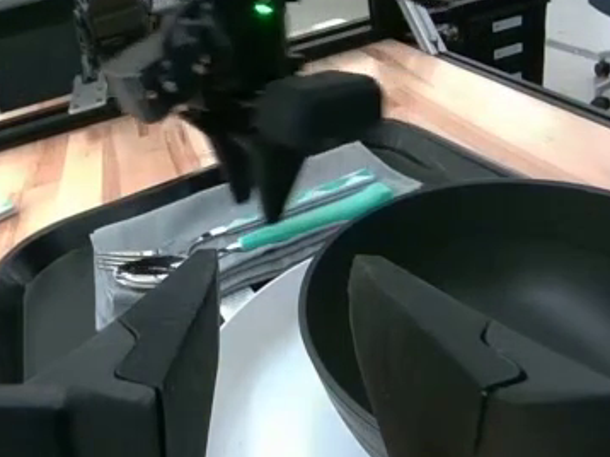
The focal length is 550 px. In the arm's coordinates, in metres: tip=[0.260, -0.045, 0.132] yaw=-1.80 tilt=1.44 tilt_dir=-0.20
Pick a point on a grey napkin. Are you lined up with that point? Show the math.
Grey napkin: pixel (164, 231)
Going straight down, the gripper lands: below the image
Offset right in the image ≈ -0.098 m
Offset up in the image ≈ 0.260 m
Image right, in the arm's axes = (cos(yaw), sin(yaw)) = (cos(-1.80), sin(-1.80)) = (-0.227, -0.974)
Image up, in the arm's axes = (-sin(yaw), cos(yaw)) = (0.974, -0.227)
Move = offset right * image right + offset up * image up = -0.098 * (-0.227, -0.974) + 0.260 * (0.974, -0.227) = (0.275, 0.036) m
New position = tip + move = (0.260, -0.045) + (0.275, 0.036) = (0.535, -0.009) m
Distance to move = sqrt(0.275^2 + 0.036^2) = 0.277 m
Lined up (within 0.02 m)? 0.277 >= 0.02, so no
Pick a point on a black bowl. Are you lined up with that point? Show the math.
Black bowl: pixel (576, 263)
Going straight down, the gripper lands: below the image
Offset right in the image ≈ 0.117 m
Offset up in the image ≈ 0.105 m
Image right, in the arm's axes = (cos(yaw), sin(yaw)) = (cos(-1.80), sin(-1.80)) = (-0.227, -0.974)
Image up, in the arm's axes = (-sin(yaw), cos(yaw)) = (0.974, -0.227)
Move = offset right * image right + offset up * image up = 0.117 * (-0.227, -0.974) + 0.105 * (0.974, -0.227) = (0.076, -0.138) m
New position = tip + move = (0.260, -0.045) + (0.076, -0.138) = (0.336, -0.183) m
Distance to move = sqrt(0.076^2 + (-0.138)^2) = 0.158 m
Lined up (within 0.02 m)? 0.158 >= 0.02, so no
